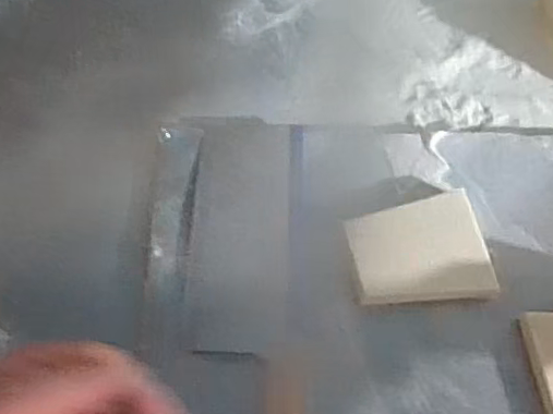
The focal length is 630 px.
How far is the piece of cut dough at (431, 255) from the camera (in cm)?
52.6
